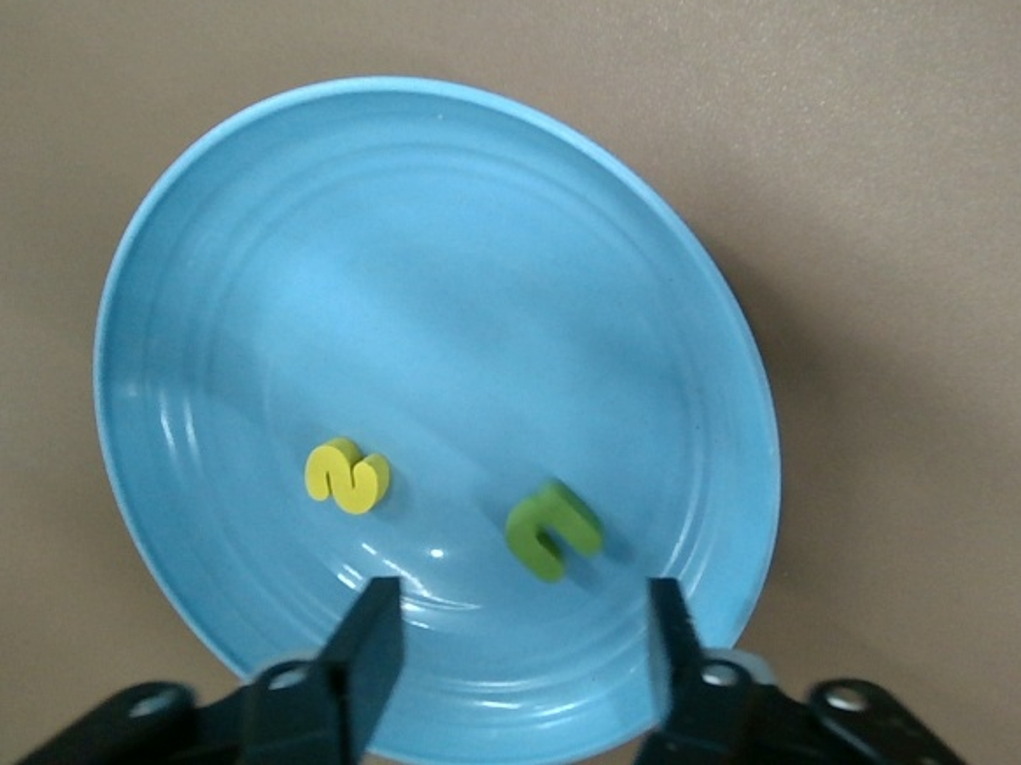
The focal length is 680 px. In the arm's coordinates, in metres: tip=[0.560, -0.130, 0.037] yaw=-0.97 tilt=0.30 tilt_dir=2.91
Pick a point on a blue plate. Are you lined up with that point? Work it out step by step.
Blue plate: at (422, 240)
Going straight down, the gripper lands at: (554, 537)
Offset right in the picture: about -0.036 m
Offset up in the picture: about 0.084 m
Picture right, in the arm's axes = (cos(yaw), sin(yaw)) = (cos(-0.97), sin(-0.97)) = (0.565, -0.825)
Picture up, in the arm's axes = (-sin(yaw), cos(yaw)) = (0.825, 0.565)
Move = offset right * picture right + offset up * picture up = -0.036 * (0.565, -0.825) + 0.084 * (0.825, 0.565) = (0.049, 0.077) m
New position = tip + move = (0.560, -0.130) + (0.049, 0.077) = (0.609, -0.053) m
Length of the move = sqrt(0.049^2 + 0.077^2) = 0.091 m
Lined up (within 0.02 m)? 0.091 >= 0.02, so no
